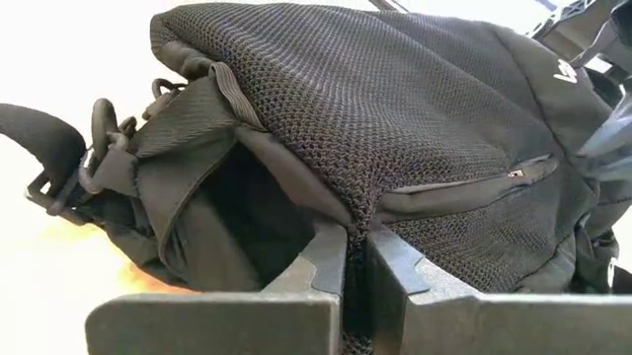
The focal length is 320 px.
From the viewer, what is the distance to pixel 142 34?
0.909 ft

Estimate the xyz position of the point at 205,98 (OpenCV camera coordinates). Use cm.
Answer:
(-4.0, -2.9, 11.3)

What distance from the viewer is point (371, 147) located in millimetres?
110

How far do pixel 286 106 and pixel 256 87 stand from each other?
14mm

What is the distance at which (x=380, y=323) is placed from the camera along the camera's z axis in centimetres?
7.1

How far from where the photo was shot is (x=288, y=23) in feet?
0.452

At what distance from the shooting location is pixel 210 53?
0.118 m

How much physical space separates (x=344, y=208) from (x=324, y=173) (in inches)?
0.49

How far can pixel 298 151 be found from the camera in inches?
4.00

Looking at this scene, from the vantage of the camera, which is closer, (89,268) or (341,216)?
(341,216)

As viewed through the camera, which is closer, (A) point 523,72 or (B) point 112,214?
(B) point 112,214

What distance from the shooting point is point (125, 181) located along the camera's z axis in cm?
12.4

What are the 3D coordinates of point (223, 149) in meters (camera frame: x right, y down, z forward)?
(-0.033, -0.011, 0.112)

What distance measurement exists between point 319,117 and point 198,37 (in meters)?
0.058

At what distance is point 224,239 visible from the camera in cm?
12.1

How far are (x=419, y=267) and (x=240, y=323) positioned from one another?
0.155 ft

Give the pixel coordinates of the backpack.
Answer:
[395, 128]

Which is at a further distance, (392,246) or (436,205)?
(436,205)
